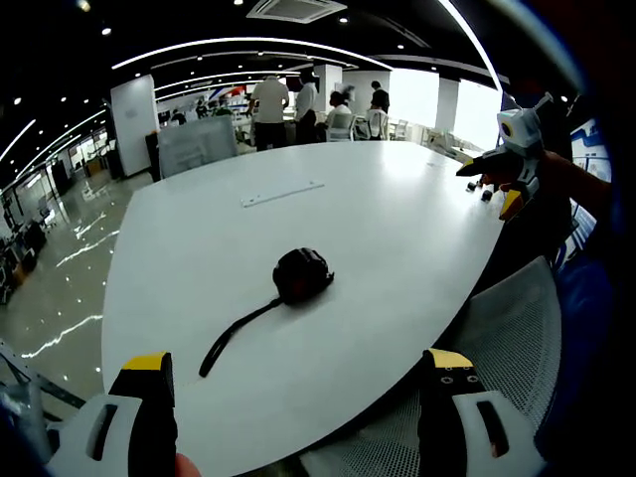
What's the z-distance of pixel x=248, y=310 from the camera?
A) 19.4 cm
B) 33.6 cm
B)
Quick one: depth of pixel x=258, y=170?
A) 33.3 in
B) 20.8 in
A)
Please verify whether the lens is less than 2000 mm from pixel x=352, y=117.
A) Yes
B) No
B)
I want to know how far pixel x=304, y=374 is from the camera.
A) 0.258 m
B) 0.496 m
A)
